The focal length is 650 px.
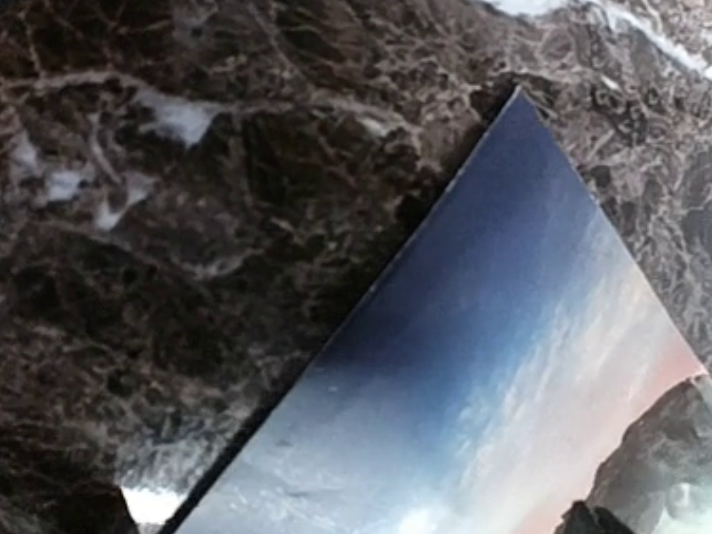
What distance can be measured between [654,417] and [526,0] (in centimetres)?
12.3

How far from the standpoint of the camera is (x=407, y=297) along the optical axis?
115 millimetres

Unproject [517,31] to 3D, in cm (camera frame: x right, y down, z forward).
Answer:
(3.1, -4.4, 11.5)

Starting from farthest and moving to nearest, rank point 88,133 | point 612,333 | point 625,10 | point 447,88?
point 612,333, point 625,10, point 447,88, point 88,133

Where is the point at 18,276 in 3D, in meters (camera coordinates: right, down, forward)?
(-0.046, 0.002, 0.081)

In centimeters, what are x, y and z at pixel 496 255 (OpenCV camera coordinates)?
(2.7, -0.2, 12.4)

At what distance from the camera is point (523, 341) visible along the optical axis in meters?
0.134

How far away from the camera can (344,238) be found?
0.349 feet

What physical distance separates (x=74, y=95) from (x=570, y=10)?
0.097 metres

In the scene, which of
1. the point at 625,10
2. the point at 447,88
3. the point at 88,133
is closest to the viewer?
the point at 88,133

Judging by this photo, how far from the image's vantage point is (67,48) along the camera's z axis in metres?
0.077

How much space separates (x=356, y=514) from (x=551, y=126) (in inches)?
3.37

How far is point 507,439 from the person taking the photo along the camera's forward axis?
5.49 inches

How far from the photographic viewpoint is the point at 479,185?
11.8 centimetres

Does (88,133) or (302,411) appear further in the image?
(302,411)

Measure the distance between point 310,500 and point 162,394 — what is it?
0.037m

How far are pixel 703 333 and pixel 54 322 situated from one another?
17.9cm

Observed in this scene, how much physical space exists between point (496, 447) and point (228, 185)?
8.4cm

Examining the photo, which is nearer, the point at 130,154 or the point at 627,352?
the point at 130,154

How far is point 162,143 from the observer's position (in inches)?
3.43

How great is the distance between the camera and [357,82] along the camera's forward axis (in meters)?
0.101

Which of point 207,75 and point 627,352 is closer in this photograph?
point 207,75

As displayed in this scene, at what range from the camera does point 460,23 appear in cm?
10.8
